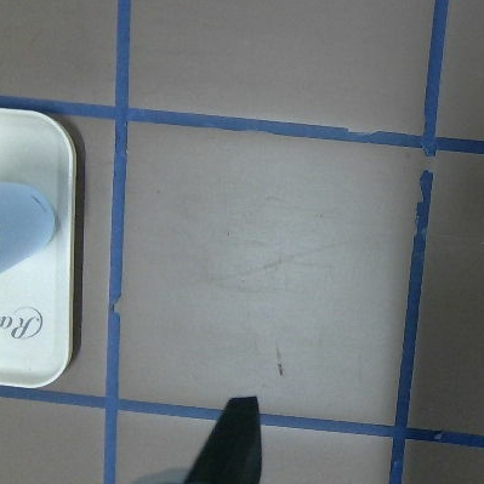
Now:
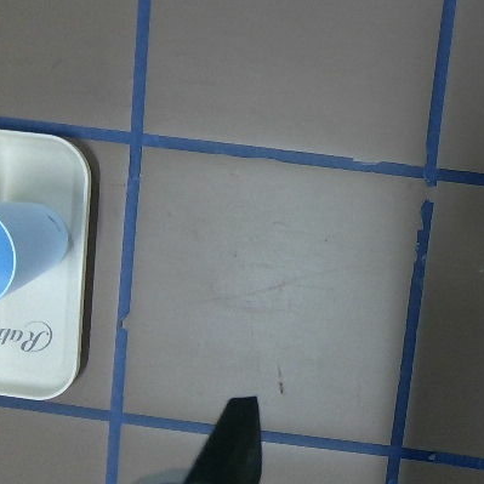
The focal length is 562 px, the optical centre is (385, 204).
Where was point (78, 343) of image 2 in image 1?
[69, 328]
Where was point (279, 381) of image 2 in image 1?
[278, 363]
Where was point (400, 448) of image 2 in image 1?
[405, 428]
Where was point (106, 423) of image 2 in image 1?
[102, 411]
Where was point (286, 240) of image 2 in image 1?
[281, 216]
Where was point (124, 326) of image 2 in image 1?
[116, 310]
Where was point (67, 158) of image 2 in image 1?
[50, 135]
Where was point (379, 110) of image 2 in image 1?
[374, 78]
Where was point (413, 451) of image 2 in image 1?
[418, 431]
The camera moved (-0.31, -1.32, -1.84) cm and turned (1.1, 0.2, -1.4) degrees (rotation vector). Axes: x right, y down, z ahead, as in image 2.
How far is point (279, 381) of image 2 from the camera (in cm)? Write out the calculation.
Match in image 1: (278, 363)
Lens distortion: small
With the camera's turn undone = (278, 363) rotated by (-1.1, -0.2, 1.4) degrees = (271, 372)
Shift in y = 372 − 381 = -9 px, too small to triangulate
Depth ≈ 47.6 cm
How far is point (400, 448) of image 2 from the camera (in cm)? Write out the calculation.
Match in image 1: (405, 428)
Lens distortion: small
With the camera's turn undone = (405, 428) rotated by (-1.1, -0.2, 1.4) degrees = (398, 441)
Shift in y = 441 − 448 = -7 px, too small to triangulate
Depth ≈ 48.0 cm
